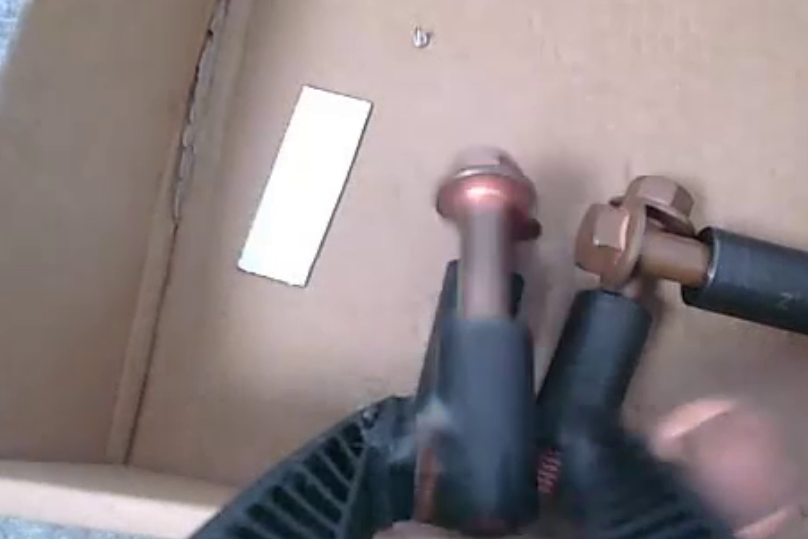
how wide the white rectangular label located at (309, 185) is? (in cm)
1.9
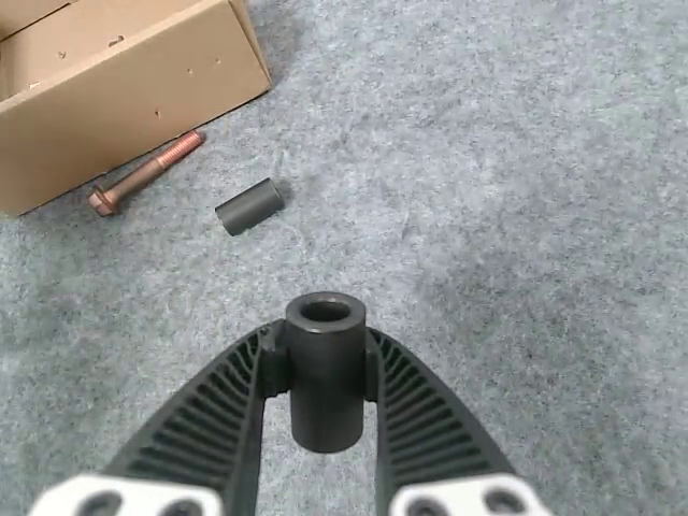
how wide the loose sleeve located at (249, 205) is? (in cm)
1.9
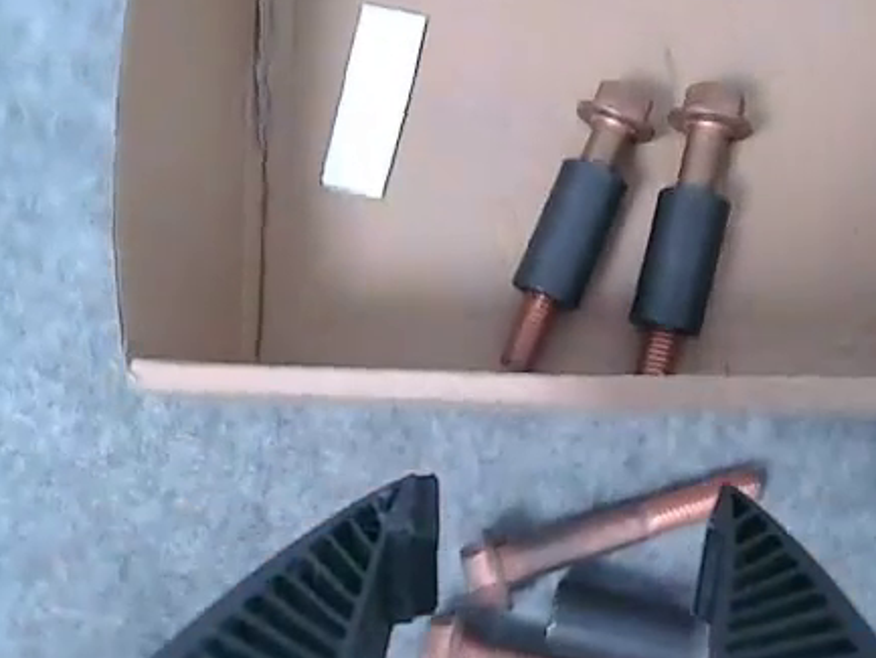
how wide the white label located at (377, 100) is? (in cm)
1.9
